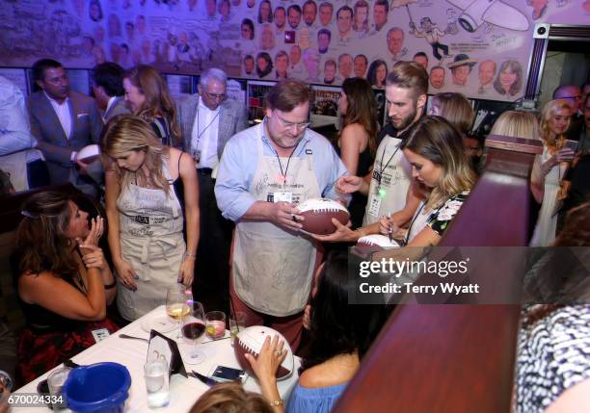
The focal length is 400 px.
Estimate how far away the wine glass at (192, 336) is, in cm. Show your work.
Edge pixels: (194, 301), (193, 364)
Physical size across the line of sight ≈ 31.3 cm
Apparent size = √((194 − 193)² + (364 − 301)²) = 63 px
Distance = focal length × physical size / apparent size = 400 × 31.3 / 63 = 198.7 cm
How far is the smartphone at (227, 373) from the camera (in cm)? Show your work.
Edge pixels: (212, 372), (246, 377)
Physical size across the line of sight ≈ 16.2 cm
Apparent size = √((246 − 212)² + (377 − 372)²) = 34 px
Distance = focal length × physical size / apparent size = 400 × 16.2 / 34 = 190.6 cm
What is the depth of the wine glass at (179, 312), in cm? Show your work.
Edge pixels: (185, 287), (180, 335)
Physical size across the line of sight ≈ 26.3 cm
Apparent size = √((185 − 180)² + (335 − 287)²) = 48 px
Distance = focal length × physical size / apparent size = 400 × 26.3 / 48 = 219.2 cm
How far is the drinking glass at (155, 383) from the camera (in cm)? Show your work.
Edge pixels: (154, 359), (160, 407)
Physical size across the line of sight ≈ 20.4 cm
Apparent size = √((160 − 154)² + (407 − 359)²) = 48 px
Distance = focal length × physical size / apparent size = 400 × 20.4 / 48 = 170.0 cm
